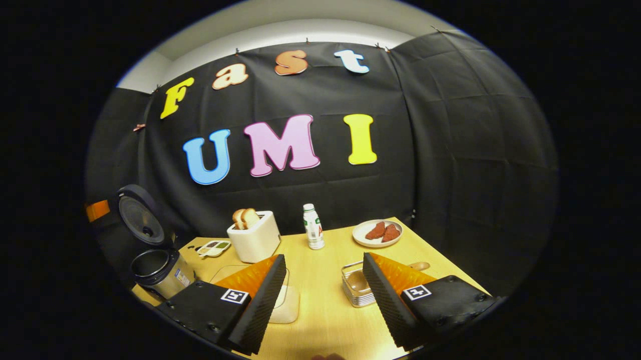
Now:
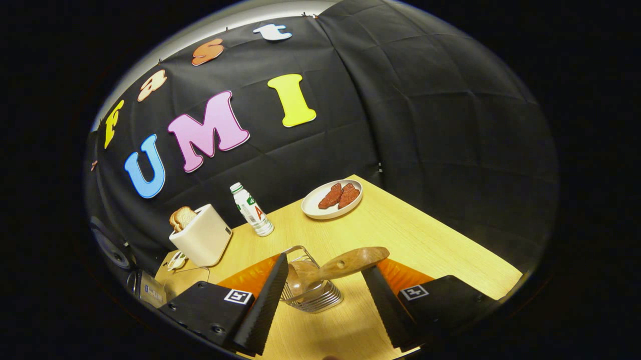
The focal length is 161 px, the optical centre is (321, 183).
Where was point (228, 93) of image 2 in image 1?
[309, 117]
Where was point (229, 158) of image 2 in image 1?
[295, 176]
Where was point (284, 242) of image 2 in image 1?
[333, 258]
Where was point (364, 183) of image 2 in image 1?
[403, 227]
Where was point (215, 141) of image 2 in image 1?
[288, 158]
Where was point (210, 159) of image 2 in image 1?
[278, 172]
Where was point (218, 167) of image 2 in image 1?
[283, 180]
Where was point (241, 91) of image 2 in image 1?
[320, 119]
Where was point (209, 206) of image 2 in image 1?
[271, 213]
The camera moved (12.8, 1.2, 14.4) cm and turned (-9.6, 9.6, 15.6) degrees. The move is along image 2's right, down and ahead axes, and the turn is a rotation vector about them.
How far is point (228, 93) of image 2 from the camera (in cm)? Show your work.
Same point in image 1: (309, 117)
Lens distortion: too large to triangulate
Estimated depth ~ 55.5 cm
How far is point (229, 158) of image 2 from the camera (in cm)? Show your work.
Same point in image 1: (295, 176)
Lens distortion: too large to triangulate
Estimated depth ~ 63.9 cm
